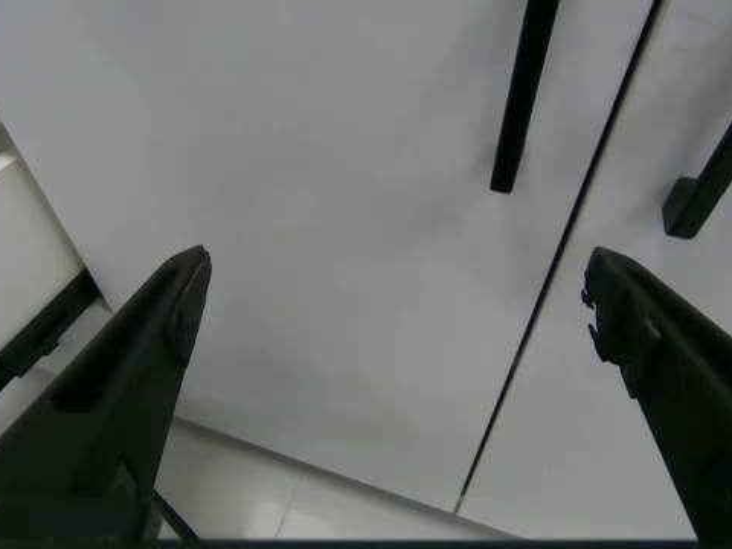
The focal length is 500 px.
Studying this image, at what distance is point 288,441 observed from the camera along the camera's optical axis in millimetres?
607

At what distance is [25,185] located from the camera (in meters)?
0.42

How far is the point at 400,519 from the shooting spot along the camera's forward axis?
66.3 centimetres

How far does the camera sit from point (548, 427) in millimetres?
413

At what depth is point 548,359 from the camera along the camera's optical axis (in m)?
0.35

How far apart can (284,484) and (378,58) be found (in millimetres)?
625

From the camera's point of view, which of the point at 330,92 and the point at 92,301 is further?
the point at 92,301

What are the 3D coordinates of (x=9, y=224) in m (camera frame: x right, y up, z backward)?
(-0.299, 0.042, -0.412)

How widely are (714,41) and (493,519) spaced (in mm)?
545

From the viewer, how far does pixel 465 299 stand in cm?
33.3

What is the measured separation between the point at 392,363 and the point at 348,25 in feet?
0.88

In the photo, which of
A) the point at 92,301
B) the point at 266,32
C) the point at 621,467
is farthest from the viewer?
the point at 92,301

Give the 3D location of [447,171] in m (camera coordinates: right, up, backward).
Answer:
(0.043, 0.055, -0.267)

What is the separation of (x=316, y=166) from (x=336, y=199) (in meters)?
0.02

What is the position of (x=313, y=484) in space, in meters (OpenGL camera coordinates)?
(-0.075, -0.297, -0.697)

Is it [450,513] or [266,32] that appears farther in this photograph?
[450,513]

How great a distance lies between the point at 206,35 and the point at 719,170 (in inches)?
9.78

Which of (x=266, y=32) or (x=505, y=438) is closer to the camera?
(x=266, y=32)

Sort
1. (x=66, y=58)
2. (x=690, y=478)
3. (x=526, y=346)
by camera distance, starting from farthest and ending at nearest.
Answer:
(x=526, y=346) → (x=66, y=58) → (x=690, y=478)

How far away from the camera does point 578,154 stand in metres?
0.24

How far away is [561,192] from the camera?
0.26m

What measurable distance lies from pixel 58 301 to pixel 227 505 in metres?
0.37

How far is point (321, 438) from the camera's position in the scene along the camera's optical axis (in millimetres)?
571
